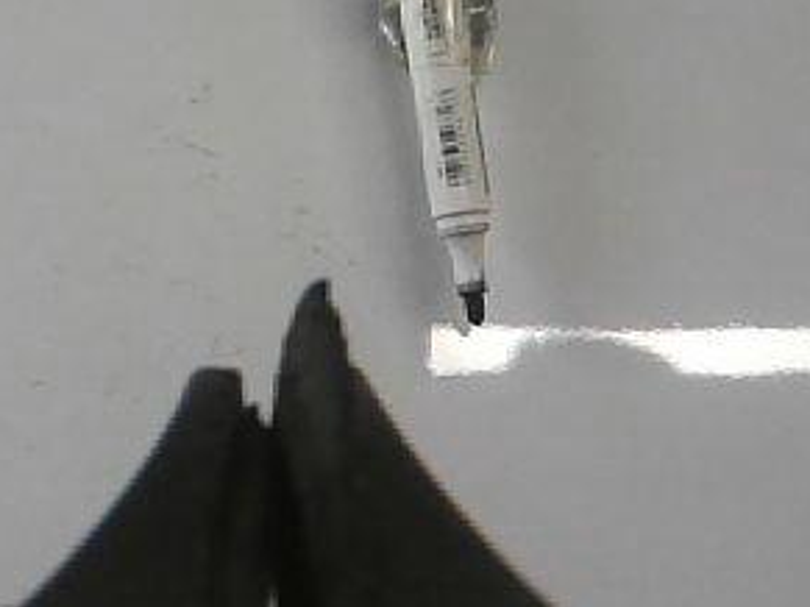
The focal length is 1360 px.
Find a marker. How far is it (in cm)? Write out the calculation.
Position in the image: (435, 48)
Endpoints: (396, 54), (490, 47)
Size in pixels = sqrt((490 - 396)^2 + (54 - 47)^2) = 94 px
Actual size ≈ 2.3 cm
Distance from the camera = focal length * actual size / size in pixels = 1360 * 2.3 / 94 = 33.3 cm
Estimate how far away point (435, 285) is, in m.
0.340
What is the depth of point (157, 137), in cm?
35.3
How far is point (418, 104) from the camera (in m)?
0.330
